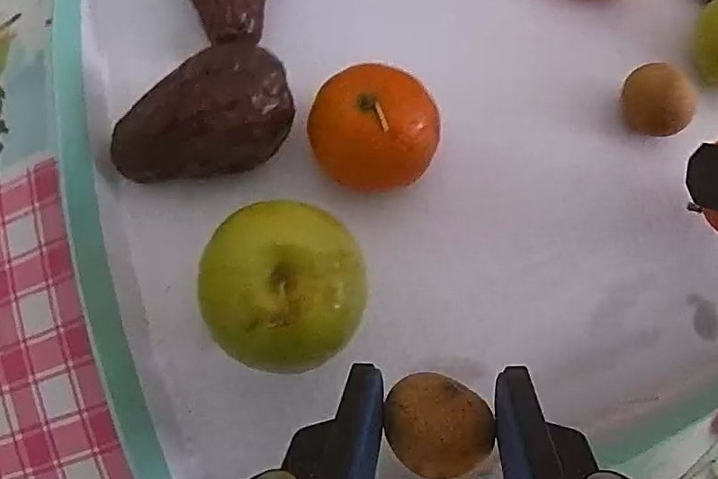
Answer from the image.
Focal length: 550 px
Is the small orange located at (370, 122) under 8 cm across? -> yep
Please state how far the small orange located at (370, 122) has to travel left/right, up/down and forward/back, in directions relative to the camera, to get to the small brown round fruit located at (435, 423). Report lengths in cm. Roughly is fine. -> right 2 cm, down 7 cm and back 2 cm
